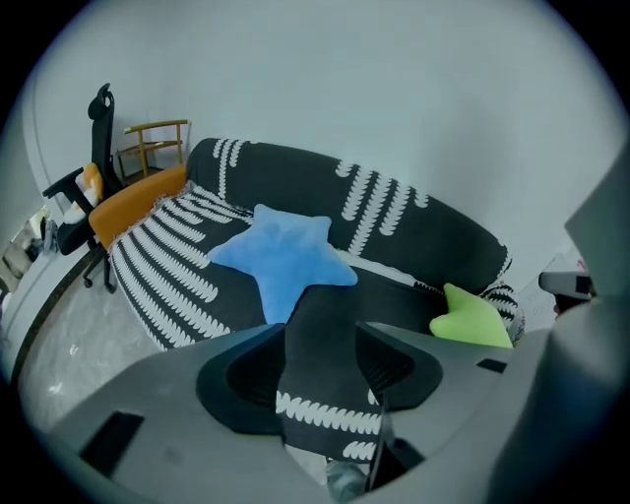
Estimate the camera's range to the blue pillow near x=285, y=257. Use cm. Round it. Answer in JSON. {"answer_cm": 29}
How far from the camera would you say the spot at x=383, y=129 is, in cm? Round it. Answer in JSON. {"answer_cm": 35}
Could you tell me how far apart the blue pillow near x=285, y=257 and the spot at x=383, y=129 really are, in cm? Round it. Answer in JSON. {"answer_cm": 45}
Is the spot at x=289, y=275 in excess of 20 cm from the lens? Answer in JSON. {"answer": true}
